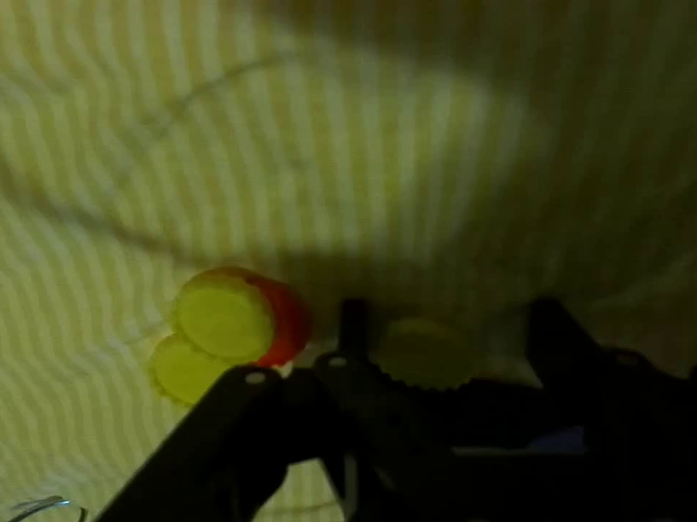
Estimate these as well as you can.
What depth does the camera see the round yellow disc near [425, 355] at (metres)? About 0.161 m
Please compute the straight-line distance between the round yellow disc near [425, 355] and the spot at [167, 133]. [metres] About 0.096 m
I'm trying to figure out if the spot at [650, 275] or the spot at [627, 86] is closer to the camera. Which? The spot at [627, 86]
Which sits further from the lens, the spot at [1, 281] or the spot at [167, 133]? The spot at [1, 281]
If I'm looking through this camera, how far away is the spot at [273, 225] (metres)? About 0.146 m
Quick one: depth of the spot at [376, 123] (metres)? About 0.125 m
